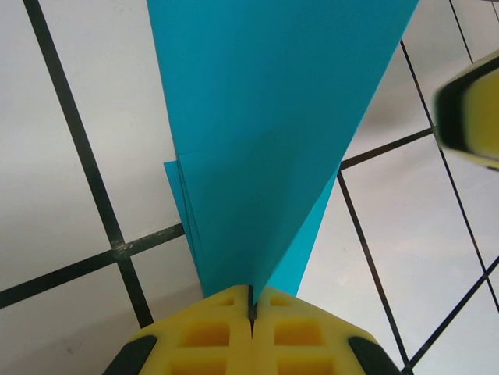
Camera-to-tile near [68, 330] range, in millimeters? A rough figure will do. About 80mm from the camera.
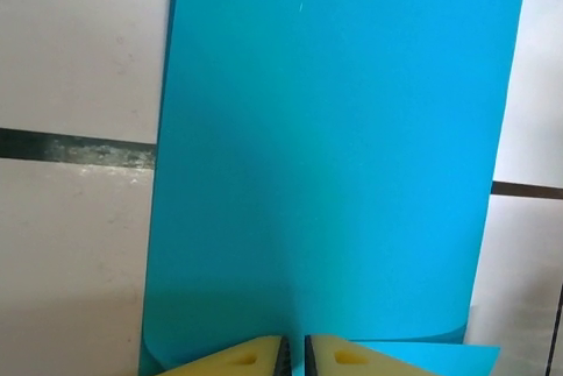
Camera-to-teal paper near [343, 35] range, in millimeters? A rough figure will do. About 92mm from the camera.
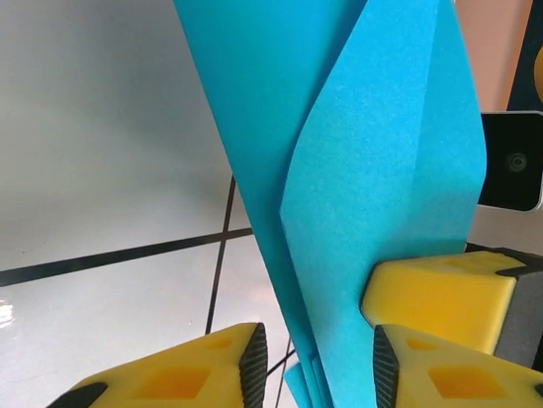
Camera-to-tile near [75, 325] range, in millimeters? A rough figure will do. About 111mm from the camera.
